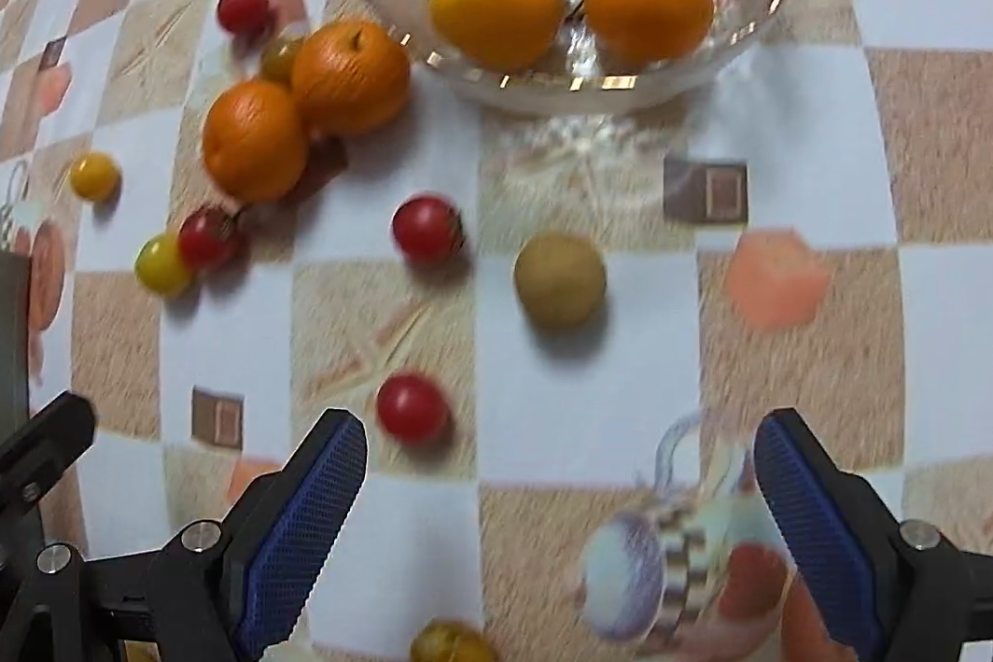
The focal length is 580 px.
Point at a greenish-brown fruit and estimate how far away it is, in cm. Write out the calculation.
Pixel: (560, 281)
Edge pixels: (560, 231), (560, 333)
Span in the image = 333 − 231 = 102 px
True span ≈ 2.6 cm
Distance = focal length × true span / span in the image = 580 × 2.6 / 102 = 14.8 cm
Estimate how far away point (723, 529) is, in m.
0.14
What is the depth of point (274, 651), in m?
0.15
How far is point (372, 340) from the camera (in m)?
0.17
